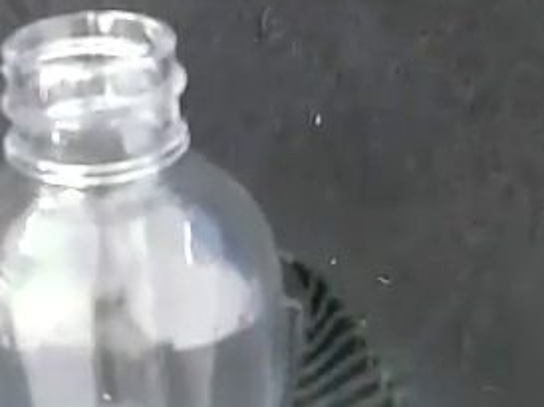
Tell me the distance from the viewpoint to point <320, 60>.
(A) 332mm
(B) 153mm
(B)
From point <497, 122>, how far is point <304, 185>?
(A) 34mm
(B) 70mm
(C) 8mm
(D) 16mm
(A)
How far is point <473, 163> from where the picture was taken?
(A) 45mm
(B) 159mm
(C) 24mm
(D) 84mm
(B)
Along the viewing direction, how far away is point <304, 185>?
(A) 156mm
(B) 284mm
(A)
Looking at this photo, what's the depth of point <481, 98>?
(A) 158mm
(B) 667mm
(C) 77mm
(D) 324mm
(A)
